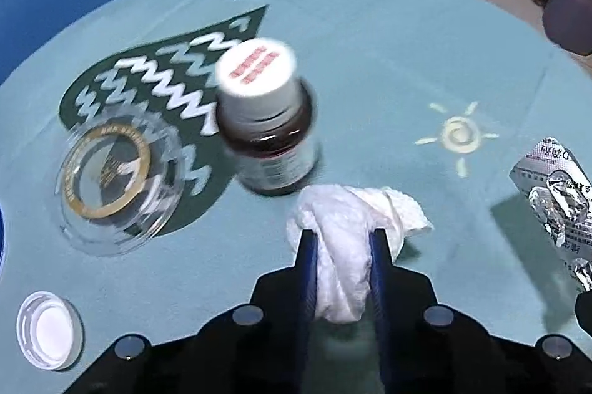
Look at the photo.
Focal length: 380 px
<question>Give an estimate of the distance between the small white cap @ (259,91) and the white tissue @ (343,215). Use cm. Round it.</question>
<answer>5</answer>
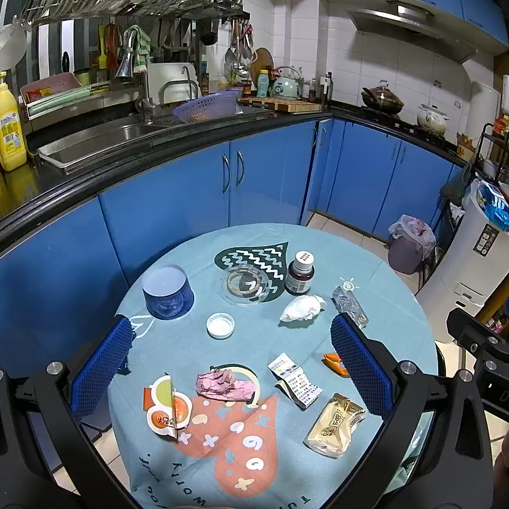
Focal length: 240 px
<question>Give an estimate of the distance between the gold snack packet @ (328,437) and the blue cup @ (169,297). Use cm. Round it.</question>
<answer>28</answer>
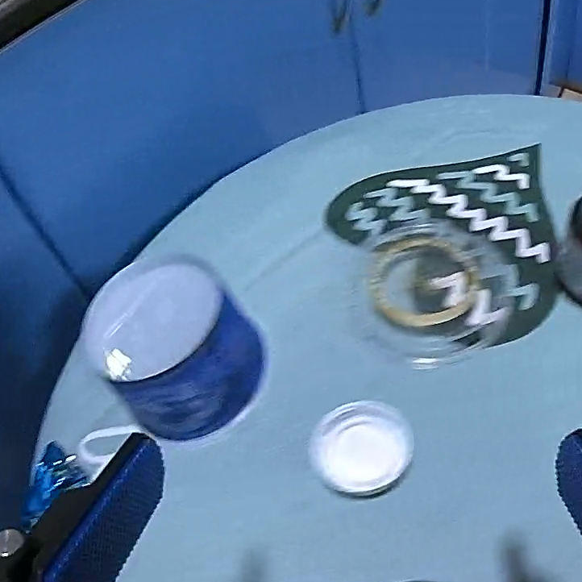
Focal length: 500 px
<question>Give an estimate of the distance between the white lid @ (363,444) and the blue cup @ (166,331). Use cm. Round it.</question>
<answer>10</answer>
